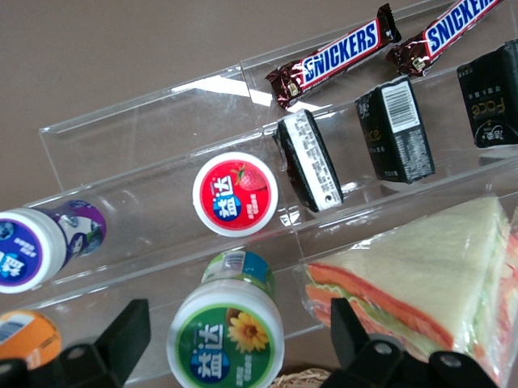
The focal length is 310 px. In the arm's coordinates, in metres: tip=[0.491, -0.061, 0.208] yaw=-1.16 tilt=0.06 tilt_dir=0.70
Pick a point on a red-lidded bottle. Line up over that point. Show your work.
Red-lidded bottle: at (236, 194)
Going straight down, the gripper lands at: (243, 301)
Gap right in the picture ≈ -0.008 m
Gap up in the picture ≈ 0.050 m
Picture right, in the arm's axes = (cos(yaw), sin(yaw)) = (cos(-1.16), sin(-1.16)) = (0.399, -0.917)
Picture up, in the arm's axes = (-sin(yaw), cos(yaw)) = (0.917, 0.399)
Move = gap right * picture right + gap up * picture up = -0.008 * (0.399, -0.917) + 0.050 * (0.917, 0.399) = (0.043, 0.027) m
New position = tip + move = (0.491, -0.061) + (0.043, 0.027) = (0.534, -0.034) m
Distance to move = sqrt(0.043^2 + 0.027^2) = 0.051 m
Lined up already (within 0.02 m)? 0.051 >= 0.02, so no
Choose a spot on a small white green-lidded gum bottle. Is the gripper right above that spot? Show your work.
Small white green-lidded gum bottle: at (226, 333)
Going straight down, the gripper lands at: (243, 301)
Gap right in the picture ≈ -0.007 m
Gap up in the picture ≈ -0.009 m
Picture right, in the arm's axes = (cos(yaw), sin(yaw)) = (cos(-1.16), sin(-1.16)) = (0.399, -0.917)
Picture up, in the arm's axes = (-sin(yaw), cos(yaw)) = (0.917, 0.399)
Move = gap right * picture right + gap up * picture up = -0.007 * (0.399, -0.917) + (-0.009) * (0.917, 0.399) = (-0.011, 0.003) m
New position = tip + move = (0.491, -0.061) + (-0.011, 0.003) = (0.480, -0.058) m
Distance to move = sqrt((-0.011)^2 + 0.003^2) = 0.011 m
Lined up (within 0.02 m)? 0.011 < 0.02, so yes
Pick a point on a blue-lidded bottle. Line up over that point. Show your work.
Blue-lidded bottle: at (32, 246)
Going straight down, the gripper lands at: (243, 301)
Gap right in the picture ≈ -0.140 m
Gap up in the picture ≈ 0.019 m
Picture right, in the arm's axes = (cos(yaw), sin(yaw)) = (cos(-1.16), sin(-1.16)) = (0.399, -0.917)
Picture up, in the arm's axes = (-sin(yaw), cos(yaw)) = (0.917, 0.399)
Move = gap right * picture right + gap up * picture up = -0.140 * (0.399, -0.917) + 0.019 * (0.917, 0.399) = (-0.038, 0.136) m
New position = tip + move = (0.491, -0.061) + (-0.038, 0.136) = (0.453, 0.075) m
Distance to move = sqrt((-0.038)^2 + 0.136^2) = 0.141 m
Lined up already (within 0.02 m)? 0.141 >= 0.02, so no
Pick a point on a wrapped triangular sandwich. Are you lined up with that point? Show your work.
Wrapped triangular sandwich: at (421, 272)
Going straight down, the gripper lands at: (243, 301)
Gap right in the picture ≈ 0.090 m
Gap up in the picture ≈ 0.012 m
Picture right, in the arm's axes = (cos(yaw), sin(yaw)) = (cos(-1.16), sin(-1.16)) = (0.399, -0.917)
Picture up, in the arm's axes = (-sin(yaw), cos(yaw)) = (0.917, 0.399)
Move = gap right * picture right + gap up * picture up = 0.090 * (0.399, -0.917) + 0.012 * (0.917, 0.399) = (0.047, -0.078) m
New position = tip + move = (0.491, -0.061) + (0.047, -0.078) = (0.538, -0.139) m
Distance to move = sqrt(0.047^2 + (-0.078)^2) = 0.091 m
Lined up (within 0.02 m)? 0.091 >= 0.02, so no
